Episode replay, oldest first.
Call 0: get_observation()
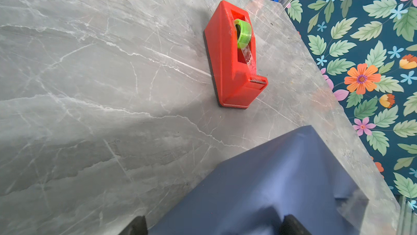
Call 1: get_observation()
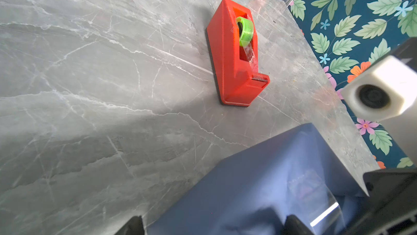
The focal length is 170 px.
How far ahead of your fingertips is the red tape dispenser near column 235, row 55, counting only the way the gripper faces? ~21.8 cm
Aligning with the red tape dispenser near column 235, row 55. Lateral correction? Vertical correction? right: 3.4 cm / up: 5.9 cm
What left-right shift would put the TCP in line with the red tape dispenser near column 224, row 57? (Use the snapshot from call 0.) right: 1.8 cm
